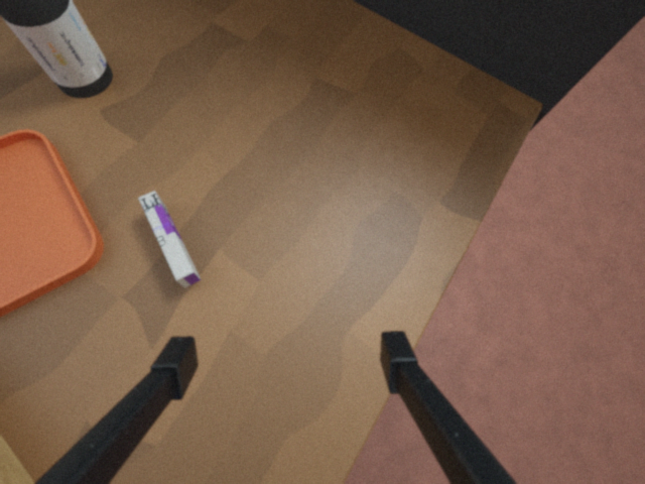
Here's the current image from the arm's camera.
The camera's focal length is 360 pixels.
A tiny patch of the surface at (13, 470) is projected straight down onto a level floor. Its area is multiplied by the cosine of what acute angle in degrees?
90°
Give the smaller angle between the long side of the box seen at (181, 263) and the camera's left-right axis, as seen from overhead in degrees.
60°
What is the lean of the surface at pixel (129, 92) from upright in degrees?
90°
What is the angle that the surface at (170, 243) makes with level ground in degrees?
0°
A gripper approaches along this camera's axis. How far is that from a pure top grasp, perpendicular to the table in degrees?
21°
